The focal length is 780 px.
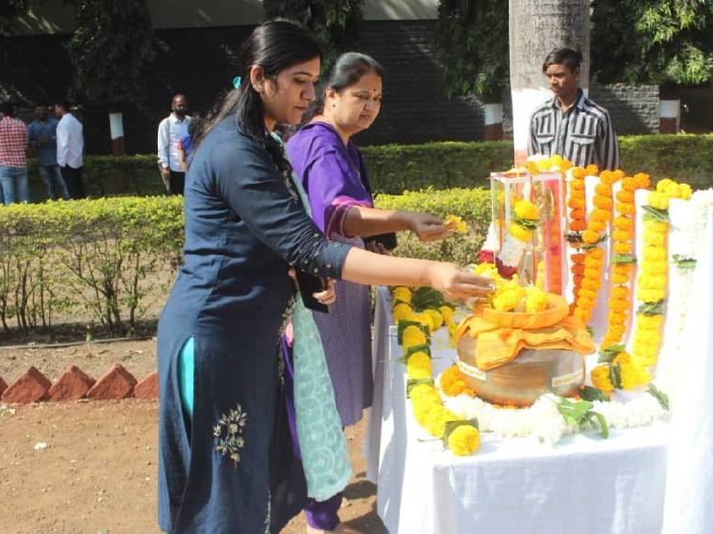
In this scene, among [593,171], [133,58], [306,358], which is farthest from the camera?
[133,58]

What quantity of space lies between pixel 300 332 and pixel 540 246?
0.97 m

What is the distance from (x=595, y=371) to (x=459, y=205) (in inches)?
126

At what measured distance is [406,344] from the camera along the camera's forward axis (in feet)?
8.27

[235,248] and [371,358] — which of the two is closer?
[235,248]

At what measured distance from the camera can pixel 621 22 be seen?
11.1 metres

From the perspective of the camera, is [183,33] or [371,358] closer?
[371,358]

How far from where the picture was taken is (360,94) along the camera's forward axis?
108 inches

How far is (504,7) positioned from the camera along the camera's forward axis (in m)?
11.7

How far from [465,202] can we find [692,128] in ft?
53.0

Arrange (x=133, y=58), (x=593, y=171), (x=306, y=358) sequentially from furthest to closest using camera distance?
(x=133, y=58) → (x=593, y=171) → (x=306, y=358)

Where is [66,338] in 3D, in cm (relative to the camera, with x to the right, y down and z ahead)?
(-214, 53, 587)

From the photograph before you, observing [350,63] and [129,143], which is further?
[129,143]

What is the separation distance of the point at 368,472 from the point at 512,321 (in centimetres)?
145

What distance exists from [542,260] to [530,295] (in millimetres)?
846

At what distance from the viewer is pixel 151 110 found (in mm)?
17412

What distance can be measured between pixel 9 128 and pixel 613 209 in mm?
9811

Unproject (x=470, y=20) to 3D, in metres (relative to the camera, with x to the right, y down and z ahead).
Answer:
(1.83, -3.97, 12.53)

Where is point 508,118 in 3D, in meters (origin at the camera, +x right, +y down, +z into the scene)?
(3.48, -3.41, 17.76)

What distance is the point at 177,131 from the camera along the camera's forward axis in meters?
10.6

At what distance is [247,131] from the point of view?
6.50 ft

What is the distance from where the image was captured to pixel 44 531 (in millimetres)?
3343

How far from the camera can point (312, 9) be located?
1344 cm
